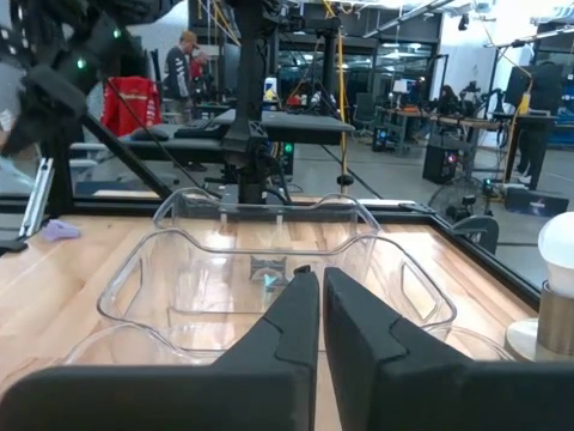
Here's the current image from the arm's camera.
The distance between the lens and point 541,79 is 348.1 cm.
Point 79,279 appears at a camera distance of 50.3 cm.
The z-distance from the camera to point 242,198 is 75.8 cm.
From the viewpoint of this photo, point 390,29 is 456.2 cm away.
Relative to the camera, point 91,114 is deeper than point 124,36 by 18.3 cm.
The estimated distance from point 541,79 to point 79,279 is 414.8 cm.
From the viewpoint of this photo, point 394,107 is 474.1 cm away.
